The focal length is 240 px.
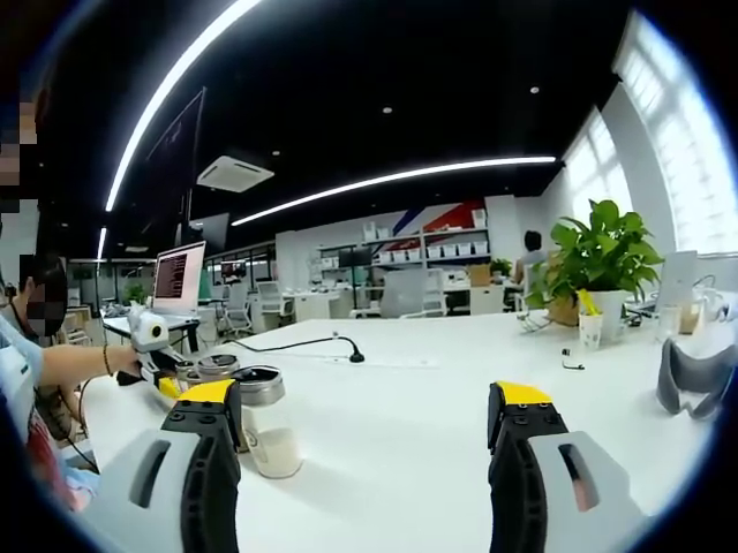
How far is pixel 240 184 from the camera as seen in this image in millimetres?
3162

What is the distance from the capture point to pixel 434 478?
0.568ft

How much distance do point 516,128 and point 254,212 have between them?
189.96 inches

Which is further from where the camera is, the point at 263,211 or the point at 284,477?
the point at 263,211

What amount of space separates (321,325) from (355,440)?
2.897 ft

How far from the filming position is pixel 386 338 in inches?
31.64

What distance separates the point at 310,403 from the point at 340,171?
12.176 feet

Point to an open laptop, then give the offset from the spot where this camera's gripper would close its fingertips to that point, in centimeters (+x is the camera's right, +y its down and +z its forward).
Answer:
(178, 281), offset (-66.5, -3.5, 53.2)

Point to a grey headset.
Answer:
(692, 378)

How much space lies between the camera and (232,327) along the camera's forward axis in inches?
110.25

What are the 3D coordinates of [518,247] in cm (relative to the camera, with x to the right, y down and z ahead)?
(313.2, -59.6, 432.6)

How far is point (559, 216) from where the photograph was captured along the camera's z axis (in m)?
3.32

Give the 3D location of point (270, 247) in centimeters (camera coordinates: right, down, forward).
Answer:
(-223.2, -66.7, 531.6)

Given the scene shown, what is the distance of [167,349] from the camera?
338 mm

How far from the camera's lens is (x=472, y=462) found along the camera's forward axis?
185 millimetres

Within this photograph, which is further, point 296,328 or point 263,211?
point 263,211

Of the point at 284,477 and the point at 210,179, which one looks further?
the point at 210,179

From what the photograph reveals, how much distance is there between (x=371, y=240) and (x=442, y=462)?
5.41 meters

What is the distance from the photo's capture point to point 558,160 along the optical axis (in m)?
2.83
